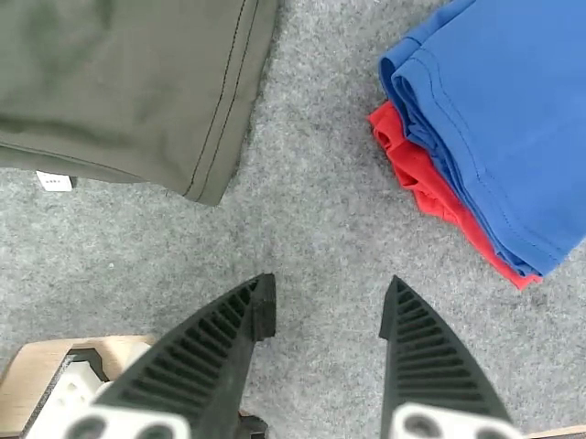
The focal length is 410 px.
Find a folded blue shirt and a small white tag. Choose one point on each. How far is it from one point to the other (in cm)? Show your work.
Folded blue shirt: at (494, 110), depth: about 21.9 cm
Small white tag: at (58, 181), depth: about 21.8 cm
Offset in the image plane: about 23.3 cm
Depth offset = 21.9 - 21.8 = 0.1 cm
Total distance = sqrt(offset in the image plane^2 + depth offset^2) = sqrt(23.3^2 + 0.1^2) = 23.3 cm
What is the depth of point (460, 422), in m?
0.072
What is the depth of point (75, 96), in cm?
21.5
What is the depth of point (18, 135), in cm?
20.8
